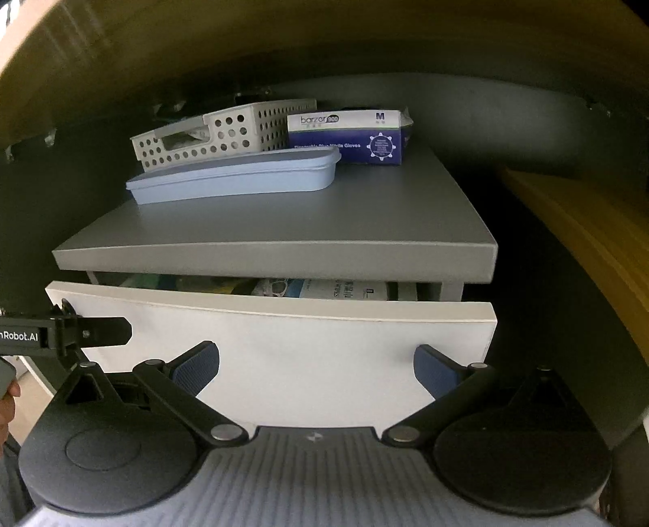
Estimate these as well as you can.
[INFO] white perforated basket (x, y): (219, 132)
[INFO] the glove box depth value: 0.307 m
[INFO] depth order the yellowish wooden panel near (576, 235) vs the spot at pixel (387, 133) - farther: the spot at pixel (387, 133)
